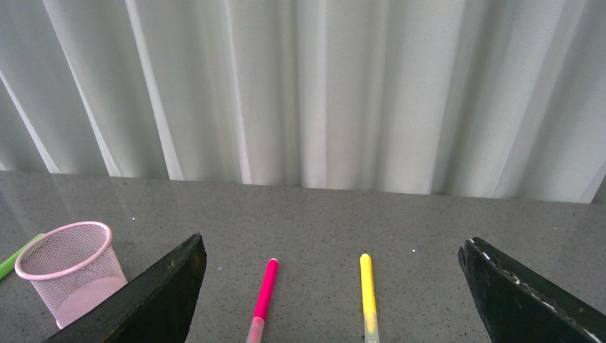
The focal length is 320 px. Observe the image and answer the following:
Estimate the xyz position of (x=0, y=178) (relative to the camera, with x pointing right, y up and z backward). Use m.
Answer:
(-0.750, 0.003, -0.773)

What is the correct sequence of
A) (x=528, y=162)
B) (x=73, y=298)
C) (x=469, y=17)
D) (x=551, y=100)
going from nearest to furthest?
(x=73, y=298)
(x=469, y=17)
(x=551, y=100)
(x=528, y=162)

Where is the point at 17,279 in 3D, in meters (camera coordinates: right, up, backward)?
(-0.437, -0.153, -0.477)

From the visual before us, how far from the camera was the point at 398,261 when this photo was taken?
1.646 ft

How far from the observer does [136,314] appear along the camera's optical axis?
0.066m

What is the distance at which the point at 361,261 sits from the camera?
0.488m

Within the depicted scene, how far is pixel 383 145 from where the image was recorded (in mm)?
662

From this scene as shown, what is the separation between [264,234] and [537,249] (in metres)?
0.459

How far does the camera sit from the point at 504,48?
0.535m

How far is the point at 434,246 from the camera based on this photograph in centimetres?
52.9

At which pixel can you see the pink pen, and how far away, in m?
[263, 296], 0.428 m

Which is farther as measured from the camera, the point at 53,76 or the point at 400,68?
the point at 53,76

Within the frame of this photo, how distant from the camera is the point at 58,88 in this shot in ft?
2.224

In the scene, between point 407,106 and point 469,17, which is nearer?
point 469,17

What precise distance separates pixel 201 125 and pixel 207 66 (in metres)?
0.127

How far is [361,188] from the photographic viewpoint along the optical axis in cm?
72.8

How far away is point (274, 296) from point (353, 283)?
0.381ft

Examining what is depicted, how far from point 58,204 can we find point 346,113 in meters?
0.630
